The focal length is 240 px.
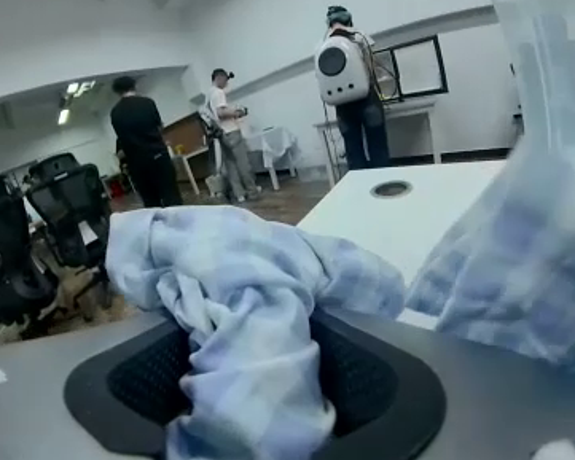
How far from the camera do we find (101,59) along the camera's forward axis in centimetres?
194.9

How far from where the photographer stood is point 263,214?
8.300 feet

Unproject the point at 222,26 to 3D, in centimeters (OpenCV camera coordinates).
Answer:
(-85.1, -285.4, 255.7)

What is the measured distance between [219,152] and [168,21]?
7.844 ft

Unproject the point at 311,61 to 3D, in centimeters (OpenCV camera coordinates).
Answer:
(34.7, -201.1, 247.7)

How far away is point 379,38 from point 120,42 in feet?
10.591

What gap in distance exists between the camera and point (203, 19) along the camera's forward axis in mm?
2590

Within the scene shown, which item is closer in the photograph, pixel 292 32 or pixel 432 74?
pixel 432 74

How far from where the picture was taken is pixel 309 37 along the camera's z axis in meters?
2.255

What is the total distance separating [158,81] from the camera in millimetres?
3623

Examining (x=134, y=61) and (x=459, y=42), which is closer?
(x=459, y=42)

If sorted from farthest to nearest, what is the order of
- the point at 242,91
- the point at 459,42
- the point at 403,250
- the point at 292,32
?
the point at 242,91 > the point at 292,32 > the point at 459,42 > the point at 403,250

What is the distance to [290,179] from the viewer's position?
10.960ft

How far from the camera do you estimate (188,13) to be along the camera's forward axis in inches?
102.35

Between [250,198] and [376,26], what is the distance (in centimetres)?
247.1

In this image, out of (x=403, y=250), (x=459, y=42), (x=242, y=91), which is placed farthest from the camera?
(x=242, y=91)

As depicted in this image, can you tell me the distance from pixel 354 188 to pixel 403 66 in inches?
75.57

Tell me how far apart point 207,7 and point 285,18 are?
4.414 feet

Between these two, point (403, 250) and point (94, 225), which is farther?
point (94, 225)

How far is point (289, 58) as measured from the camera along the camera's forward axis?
8.251ft

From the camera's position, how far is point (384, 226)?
0.318 meters

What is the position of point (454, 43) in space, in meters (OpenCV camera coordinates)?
(1.698, -1.687, 1.698)

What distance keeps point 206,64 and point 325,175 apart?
2.555 meters
